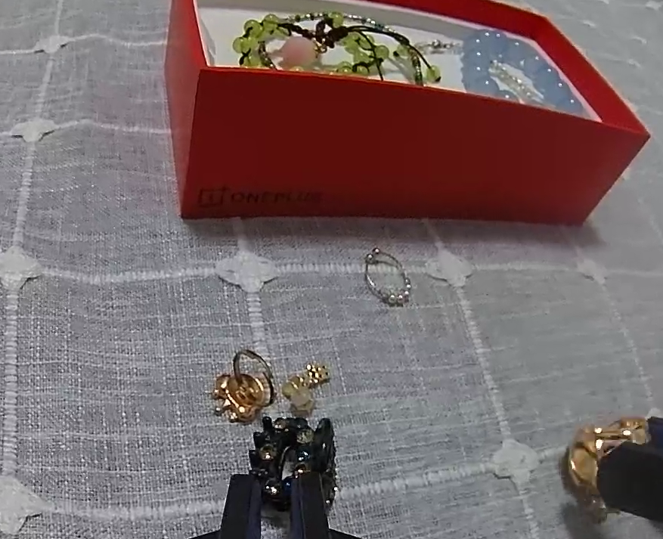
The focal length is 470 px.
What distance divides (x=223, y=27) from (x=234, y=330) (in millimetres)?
107

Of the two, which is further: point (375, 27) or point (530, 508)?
point (375, 27)

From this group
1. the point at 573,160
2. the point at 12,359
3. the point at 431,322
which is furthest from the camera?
the point at 573,160

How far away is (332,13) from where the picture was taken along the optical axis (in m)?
0.202

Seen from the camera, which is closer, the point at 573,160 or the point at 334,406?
the point at 334,406

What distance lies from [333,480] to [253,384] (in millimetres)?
35

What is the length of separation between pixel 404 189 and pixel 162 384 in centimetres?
10.5

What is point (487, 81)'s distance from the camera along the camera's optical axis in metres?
0.210

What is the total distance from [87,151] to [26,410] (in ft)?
0.325

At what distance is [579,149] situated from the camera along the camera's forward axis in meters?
0.194

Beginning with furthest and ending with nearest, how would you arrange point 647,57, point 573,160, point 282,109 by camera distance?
1. point 647,57
2. point 573,160
3. point 282,109

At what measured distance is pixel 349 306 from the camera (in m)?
0.171

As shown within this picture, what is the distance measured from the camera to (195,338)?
0.151 metres

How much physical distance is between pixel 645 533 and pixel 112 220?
8.04 inches

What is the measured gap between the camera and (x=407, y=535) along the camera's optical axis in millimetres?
132

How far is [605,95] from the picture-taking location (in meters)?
0.217

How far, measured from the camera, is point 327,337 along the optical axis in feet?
0.535

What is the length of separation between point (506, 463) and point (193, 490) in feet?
0.300

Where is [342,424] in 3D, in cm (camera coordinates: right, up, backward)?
(0.3, -4.2, -14.7)

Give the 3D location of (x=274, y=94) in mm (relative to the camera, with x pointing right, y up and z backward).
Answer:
(-15, 48, -146)

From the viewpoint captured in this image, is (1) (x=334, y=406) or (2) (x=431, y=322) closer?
(1) (x=334, y=406)

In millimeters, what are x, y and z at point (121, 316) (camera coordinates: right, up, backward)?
(-59, -12, -148)

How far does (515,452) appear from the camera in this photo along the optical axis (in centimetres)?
15.6
